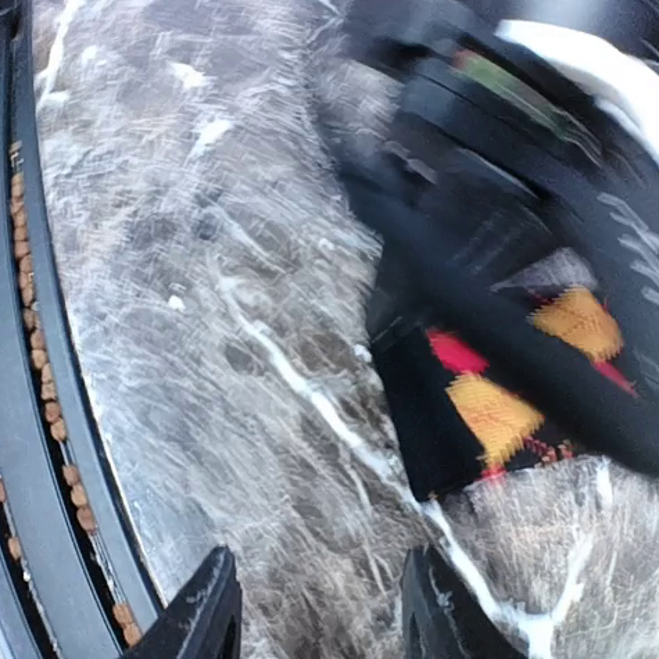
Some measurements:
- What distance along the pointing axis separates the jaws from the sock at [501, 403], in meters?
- approx. 0.073 meters
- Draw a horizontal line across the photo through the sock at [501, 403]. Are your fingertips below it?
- yes
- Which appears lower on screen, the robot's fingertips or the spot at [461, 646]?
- the spot at [461, 646]
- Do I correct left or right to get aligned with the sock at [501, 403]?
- right
